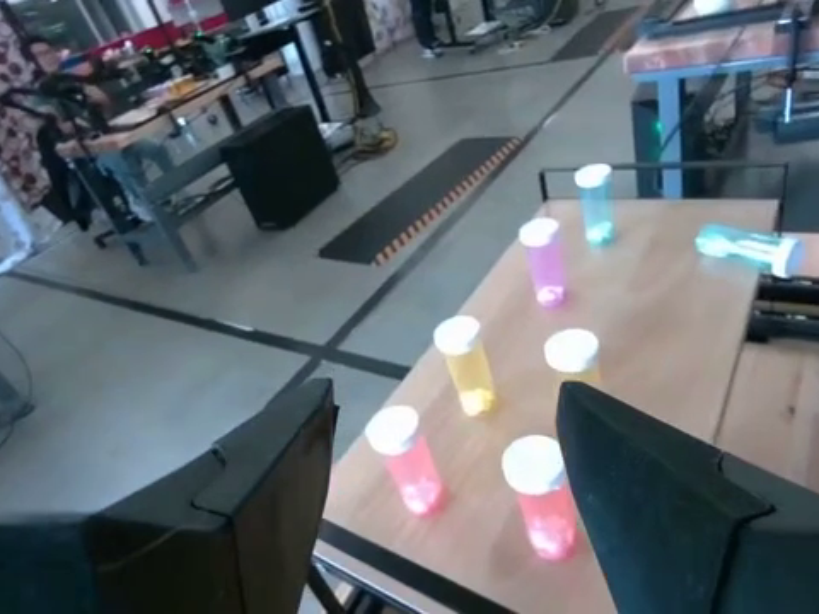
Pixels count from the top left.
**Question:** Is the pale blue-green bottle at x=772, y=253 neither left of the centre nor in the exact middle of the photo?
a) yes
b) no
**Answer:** a

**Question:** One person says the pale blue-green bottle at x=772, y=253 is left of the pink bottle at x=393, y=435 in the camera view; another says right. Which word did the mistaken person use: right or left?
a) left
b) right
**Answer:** a

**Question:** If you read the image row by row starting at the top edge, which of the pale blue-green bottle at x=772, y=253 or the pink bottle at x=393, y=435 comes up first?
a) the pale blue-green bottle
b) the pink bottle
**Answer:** a

